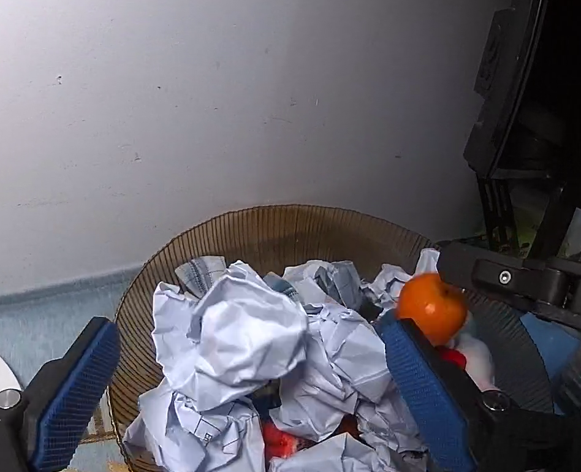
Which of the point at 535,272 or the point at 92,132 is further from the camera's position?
the point at 92,132

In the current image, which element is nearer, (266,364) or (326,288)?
(266,364)

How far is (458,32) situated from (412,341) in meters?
0.283

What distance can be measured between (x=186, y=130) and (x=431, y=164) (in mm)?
242

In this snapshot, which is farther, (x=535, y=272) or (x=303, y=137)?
(x=303, y=137)

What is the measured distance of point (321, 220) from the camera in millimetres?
297

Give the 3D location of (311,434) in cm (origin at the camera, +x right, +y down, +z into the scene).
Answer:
(1.1, 8.5, 14.6)

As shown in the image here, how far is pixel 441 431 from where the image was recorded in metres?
0.075

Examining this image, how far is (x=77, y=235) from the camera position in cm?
21.6

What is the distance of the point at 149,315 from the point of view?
19.6 cm

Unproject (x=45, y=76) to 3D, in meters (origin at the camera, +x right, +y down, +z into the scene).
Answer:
(-0.124, -0.082, 0.151)

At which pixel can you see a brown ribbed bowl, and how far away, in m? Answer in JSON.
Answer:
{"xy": [284, 233], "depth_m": 0.291}

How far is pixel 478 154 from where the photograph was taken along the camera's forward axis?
0.681 feet

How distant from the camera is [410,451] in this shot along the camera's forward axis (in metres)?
0.151

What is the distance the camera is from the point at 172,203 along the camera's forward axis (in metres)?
0.240

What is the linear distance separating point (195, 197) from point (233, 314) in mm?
131

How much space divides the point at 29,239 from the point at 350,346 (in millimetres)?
201

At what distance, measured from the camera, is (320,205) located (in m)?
0.309

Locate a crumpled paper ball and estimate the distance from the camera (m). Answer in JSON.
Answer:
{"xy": [247, 338], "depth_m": 0.132}
